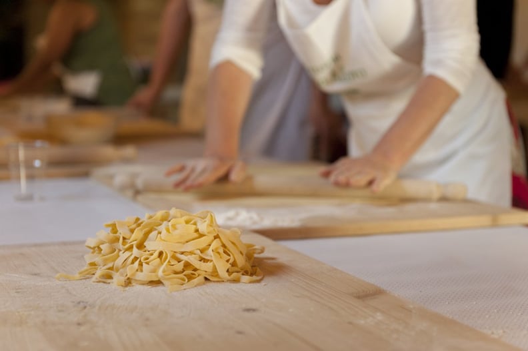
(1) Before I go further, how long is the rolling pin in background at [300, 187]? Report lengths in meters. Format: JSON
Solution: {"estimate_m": 0.78}
